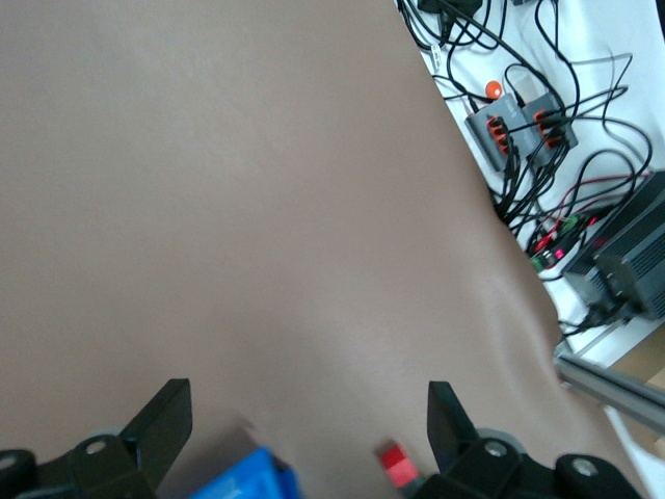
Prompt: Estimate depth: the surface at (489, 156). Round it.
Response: ~66 cm

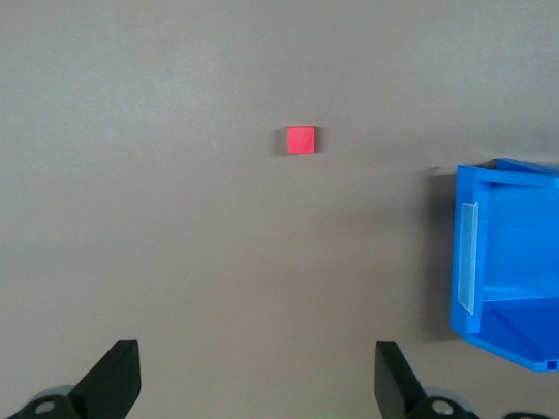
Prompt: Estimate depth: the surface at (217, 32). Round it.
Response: ~54 cm

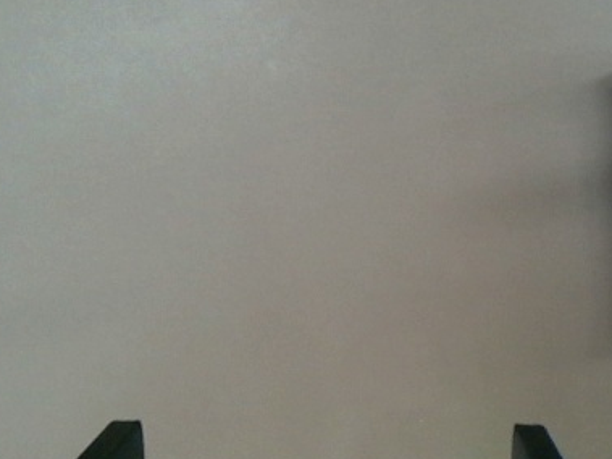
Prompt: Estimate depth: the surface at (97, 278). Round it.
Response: ~67 cm

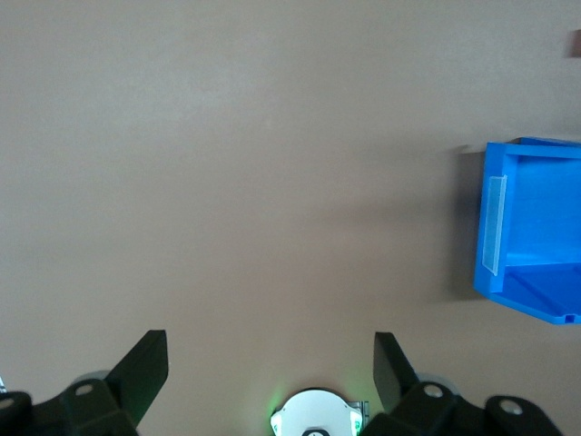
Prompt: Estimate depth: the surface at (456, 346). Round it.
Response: ~66 cm

